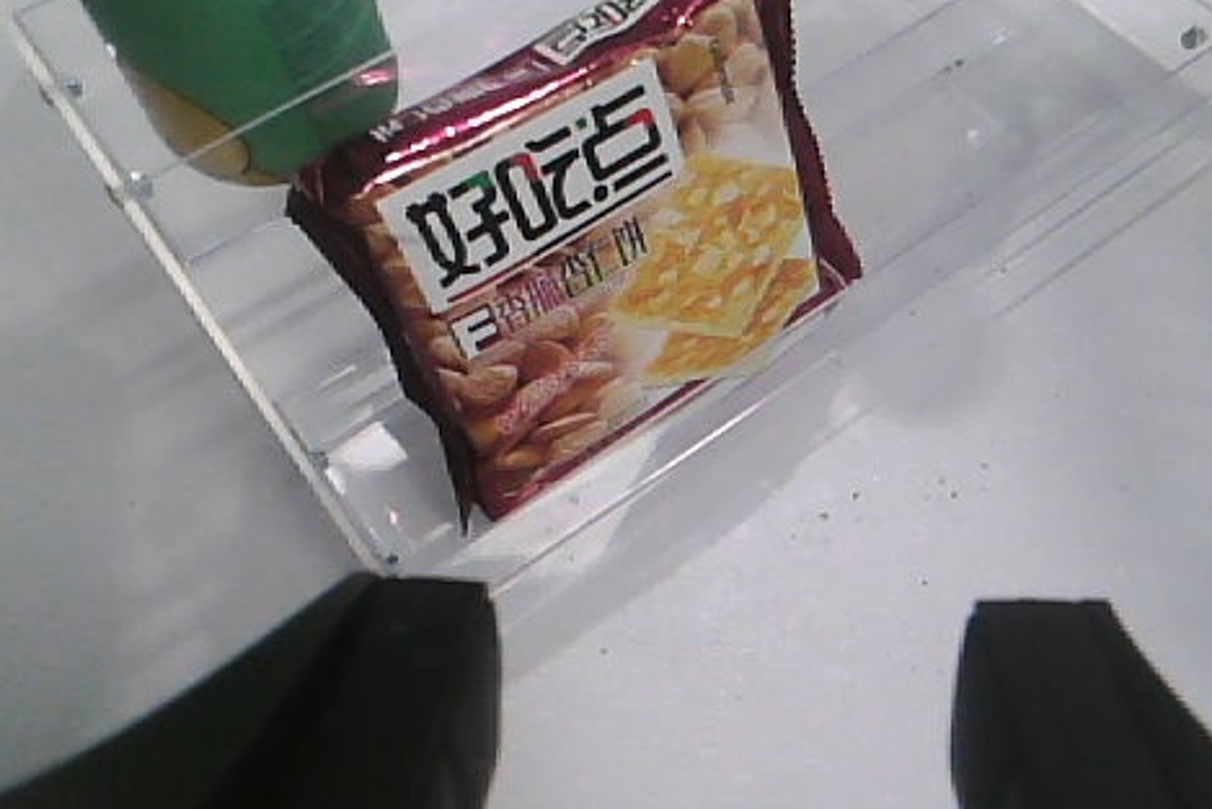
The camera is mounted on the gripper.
what is distance of the maroon-edged cracker packet to the camera
Report lengths in centimetres. Reply in plain English.
Close to 33.5cm.

What's the minimum gripper opening that fits around the maroon-edged cracker packet, in centimetres? Reply in plain English.
Probably around 13.3cm.

